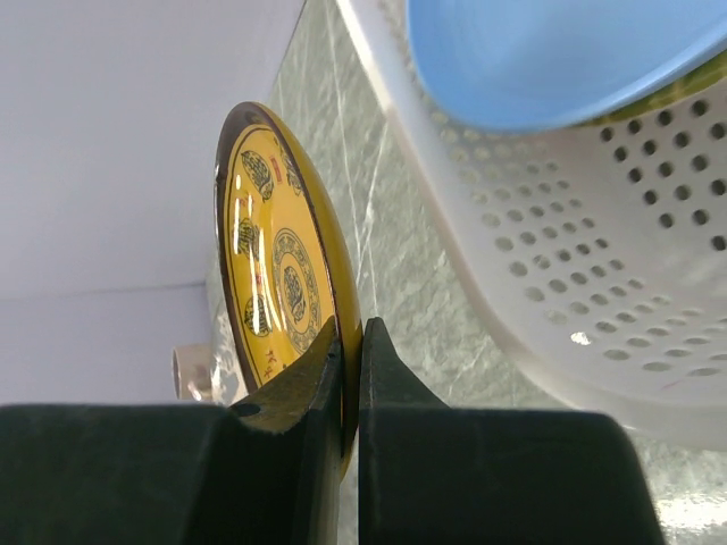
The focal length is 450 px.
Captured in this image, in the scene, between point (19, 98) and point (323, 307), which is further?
point (19, 98)

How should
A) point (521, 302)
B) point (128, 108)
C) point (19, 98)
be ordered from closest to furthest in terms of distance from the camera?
1. point (521, 302)
2. point (19, 98)
3. point (128, 108)

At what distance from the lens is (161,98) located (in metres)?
0.579

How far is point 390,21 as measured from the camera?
229 mm

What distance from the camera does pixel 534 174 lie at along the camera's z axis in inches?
7.92

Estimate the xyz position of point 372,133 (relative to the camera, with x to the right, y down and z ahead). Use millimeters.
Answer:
(0, -117, 380)

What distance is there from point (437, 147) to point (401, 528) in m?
0.179

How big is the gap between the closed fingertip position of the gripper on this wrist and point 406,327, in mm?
205

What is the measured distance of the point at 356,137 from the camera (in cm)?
40.2

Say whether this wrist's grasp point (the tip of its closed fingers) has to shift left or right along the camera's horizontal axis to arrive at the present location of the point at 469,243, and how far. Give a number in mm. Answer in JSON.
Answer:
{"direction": "right", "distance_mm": 42}

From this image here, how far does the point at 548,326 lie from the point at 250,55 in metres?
0.546

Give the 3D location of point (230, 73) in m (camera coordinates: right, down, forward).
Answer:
(-0.185, -0.257, 0.577)

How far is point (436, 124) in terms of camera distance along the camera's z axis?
198mm

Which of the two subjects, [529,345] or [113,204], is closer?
[529,345]

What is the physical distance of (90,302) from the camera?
96.5 cm

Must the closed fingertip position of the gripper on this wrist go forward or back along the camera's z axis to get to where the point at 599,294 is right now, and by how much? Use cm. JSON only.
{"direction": "forward", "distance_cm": 1.9}

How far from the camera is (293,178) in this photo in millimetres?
165

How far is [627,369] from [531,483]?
119mm

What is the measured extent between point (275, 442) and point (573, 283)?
0.155m

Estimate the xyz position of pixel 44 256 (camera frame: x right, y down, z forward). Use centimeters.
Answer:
(-60.2, -2.6, 81.1)

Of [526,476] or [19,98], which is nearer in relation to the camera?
[526,476]

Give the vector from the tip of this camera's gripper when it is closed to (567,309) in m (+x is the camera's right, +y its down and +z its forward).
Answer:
(0.075, -0.004, 0.010)

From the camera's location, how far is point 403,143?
195 millimetres

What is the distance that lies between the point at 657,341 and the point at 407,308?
216 millimetres

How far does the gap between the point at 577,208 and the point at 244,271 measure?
16.4cm

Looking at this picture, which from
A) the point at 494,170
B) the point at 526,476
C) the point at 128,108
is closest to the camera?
the point at 526,476

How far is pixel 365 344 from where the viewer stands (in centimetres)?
11.4
